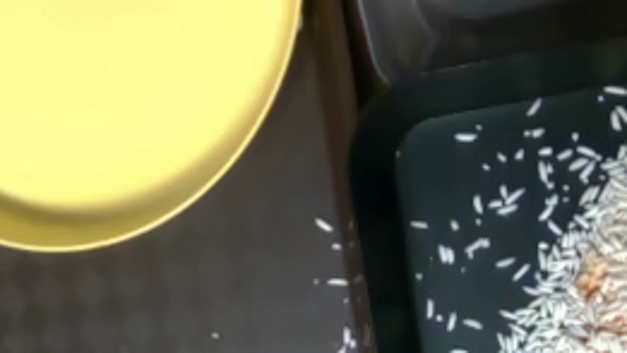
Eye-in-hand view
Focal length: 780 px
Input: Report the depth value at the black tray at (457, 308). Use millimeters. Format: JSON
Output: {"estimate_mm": 264}
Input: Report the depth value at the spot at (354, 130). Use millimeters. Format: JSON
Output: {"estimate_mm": 256}
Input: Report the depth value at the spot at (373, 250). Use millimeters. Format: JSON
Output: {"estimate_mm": 266}
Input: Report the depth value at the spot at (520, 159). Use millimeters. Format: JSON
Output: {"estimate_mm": 261}
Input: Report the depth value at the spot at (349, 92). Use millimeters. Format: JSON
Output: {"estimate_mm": 271}
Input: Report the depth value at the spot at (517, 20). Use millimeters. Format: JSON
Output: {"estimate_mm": 260}
